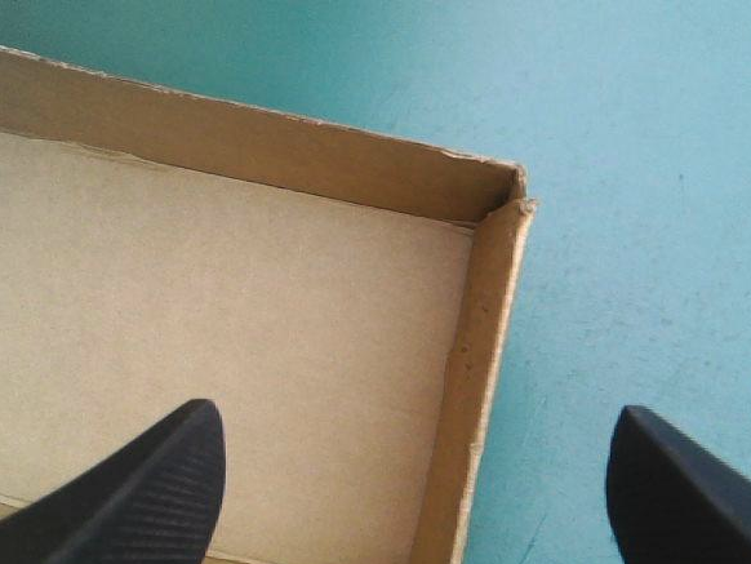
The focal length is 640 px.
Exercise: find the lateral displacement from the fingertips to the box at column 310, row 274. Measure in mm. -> left by 43
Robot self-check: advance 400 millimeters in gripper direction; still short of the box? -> No.
